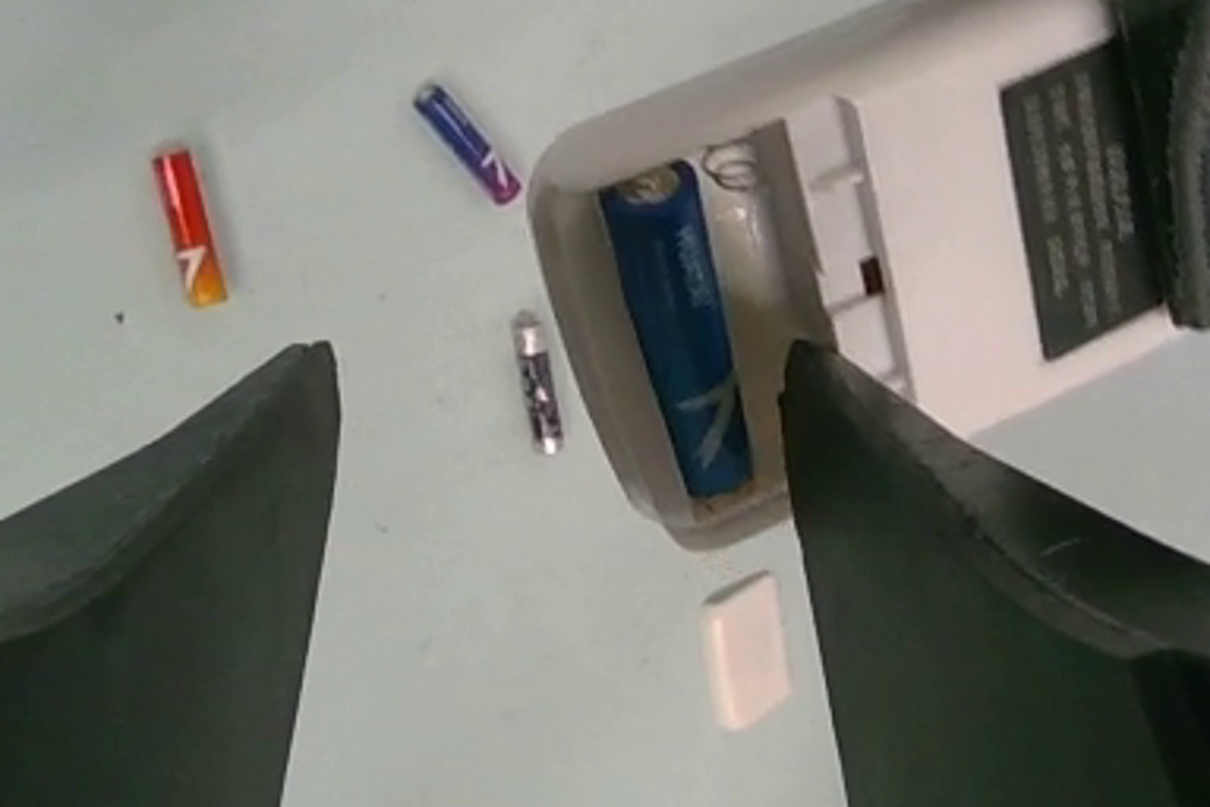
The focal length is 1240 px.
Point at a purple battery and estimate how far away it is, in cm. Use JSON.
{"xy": [439, 108], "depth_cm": 37.7}
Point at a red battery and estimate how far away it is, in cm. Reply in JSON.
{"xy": [181, 184], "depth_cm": 33.4}
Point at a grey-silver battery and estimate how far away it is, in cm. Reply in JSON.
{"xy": [530, 335], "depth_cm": 39.8}
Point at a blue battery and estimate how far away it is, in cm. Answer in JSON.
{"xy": [669, 282], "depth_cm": 12.6}
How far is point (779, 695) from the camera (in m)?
0.462
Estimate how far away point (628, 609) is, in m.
0.425
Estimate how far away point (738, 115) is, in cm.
12.5
